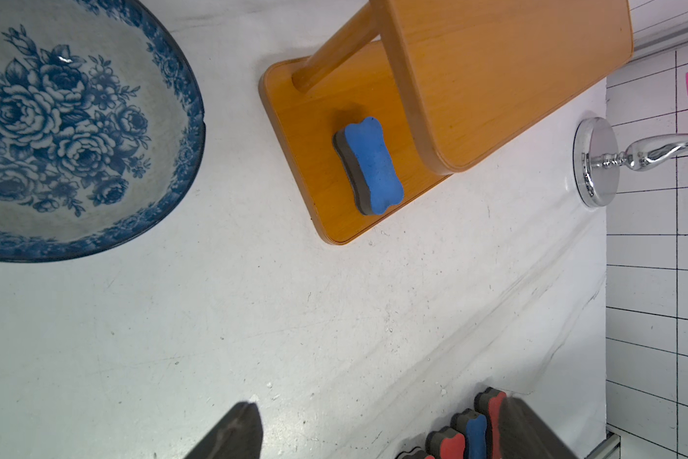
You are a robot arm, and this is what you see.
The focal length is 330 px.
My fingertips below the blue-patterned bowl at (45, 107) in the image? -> Yes.
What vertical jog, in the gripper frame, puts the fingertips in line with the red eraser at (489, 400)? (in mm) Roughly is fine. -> 243 down
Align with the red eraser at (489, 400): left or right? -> right
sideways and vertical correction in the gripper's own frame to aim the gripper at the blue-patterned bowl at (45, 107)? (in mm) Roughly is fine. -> 163 to the left; 63 up
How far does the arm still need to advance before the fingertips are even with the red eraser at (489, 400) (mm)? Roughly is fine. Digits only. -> 185
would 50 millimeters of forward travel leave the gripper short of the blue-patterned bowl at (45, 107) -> Yes.
